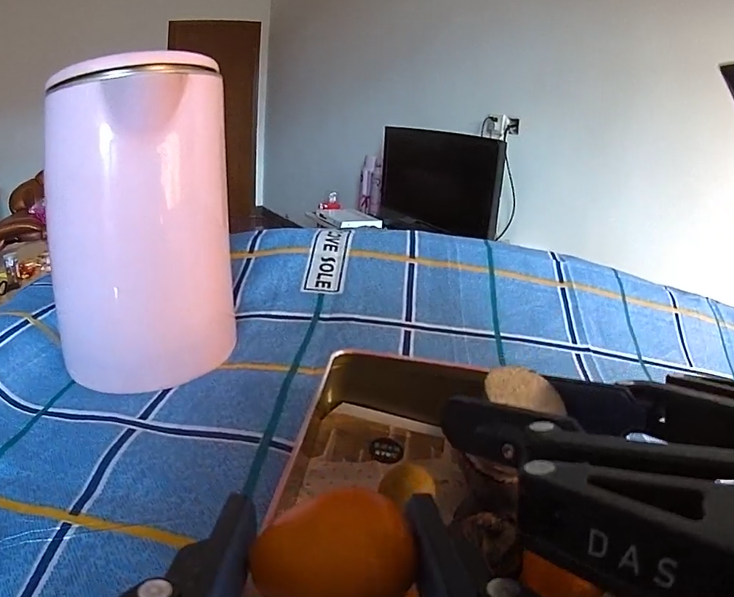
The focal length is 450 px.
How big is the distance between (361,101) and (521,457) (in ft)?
9.32

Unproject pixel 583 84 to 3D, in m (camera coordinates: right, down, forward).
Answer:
(0.783, -0.816, 1.357)

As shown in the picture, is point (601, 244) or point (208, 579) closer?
point (208, 579)

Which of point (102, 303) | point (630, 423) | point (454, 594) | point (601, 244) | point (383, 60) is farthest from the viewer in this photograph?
point (383, 60)

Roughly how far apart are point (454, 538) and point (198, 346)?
236 mm

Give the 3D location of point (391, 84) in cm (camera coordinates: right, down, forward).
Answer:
(16.0, -124.0, 234.3)

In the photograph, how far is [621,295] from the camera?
0.42 m

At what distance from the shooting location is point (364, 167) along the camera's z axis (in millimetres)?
2496

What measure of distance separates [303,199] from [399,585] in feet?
11.94

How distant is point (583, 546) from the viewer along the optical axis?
0.06 m

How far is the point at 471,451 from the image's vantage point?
0.440 ft

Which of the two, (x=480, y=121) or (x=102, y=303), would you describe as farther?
(x=480, y=121)

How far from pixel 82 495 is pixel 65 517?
1.6 centimetres

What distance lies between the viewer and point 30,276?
137.6cm

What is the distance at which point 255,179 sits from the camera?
14.379 ft

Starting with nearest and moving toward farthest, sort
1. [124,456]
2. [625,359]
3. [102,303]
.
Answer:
[124,456] < [102,303] < [625,359]

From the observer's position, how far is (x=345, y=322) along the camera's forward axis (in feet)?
1.20

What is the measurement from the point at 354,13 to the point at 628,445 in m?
3.15

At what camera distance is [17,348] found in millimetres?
255

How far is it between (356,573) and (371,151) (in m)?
2.70

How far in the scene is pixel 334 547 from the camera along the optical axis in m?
0.08

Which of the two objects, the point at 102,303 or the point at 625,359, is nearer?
the point at 102,303

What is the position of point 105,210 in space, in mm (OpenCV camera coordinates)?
(-147, -58, 222)
